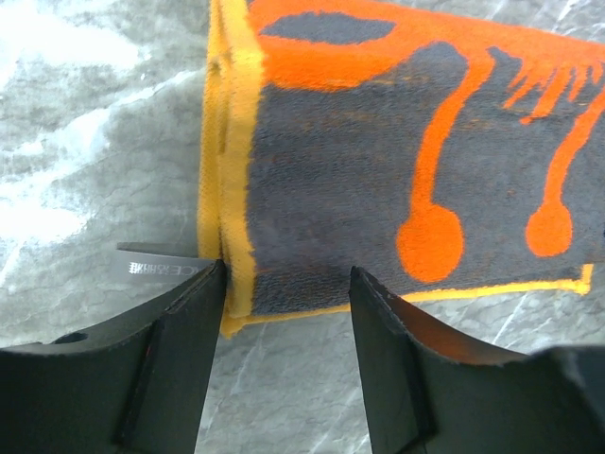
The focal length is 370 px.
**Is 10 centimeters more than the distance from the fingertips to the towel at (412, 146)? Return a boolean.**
true

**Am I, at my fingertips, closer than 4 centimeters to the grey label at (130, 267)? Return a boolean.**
false

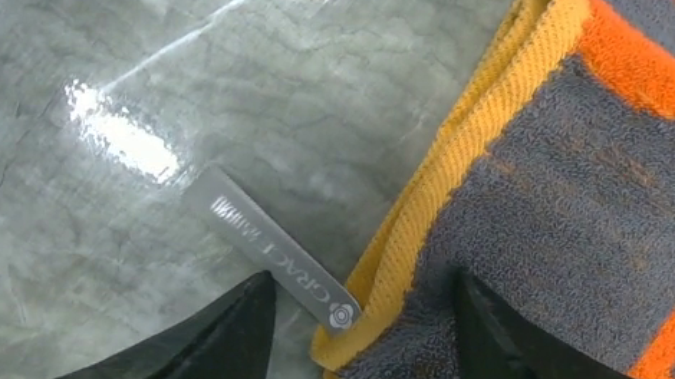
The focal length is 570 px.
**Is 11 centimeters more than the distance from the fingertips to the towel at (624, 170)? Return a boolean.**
true

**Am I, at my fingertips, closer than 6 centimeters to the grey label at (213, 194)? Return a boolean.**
true

